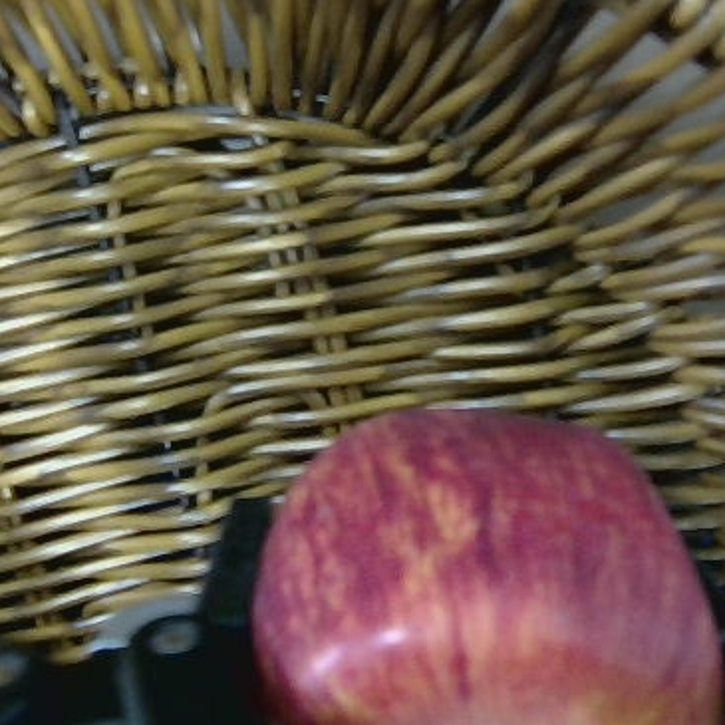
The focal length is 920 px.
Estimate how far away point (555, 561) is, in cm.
10.3
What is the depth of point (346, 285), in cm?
18.9
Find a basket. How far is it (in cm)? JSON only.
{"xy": [163, 145], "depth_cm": 17.9}
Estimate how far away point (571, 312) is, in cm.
18.7
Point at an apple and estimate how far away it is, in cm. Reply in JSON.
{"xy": [473, 569], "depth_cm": 10.3}
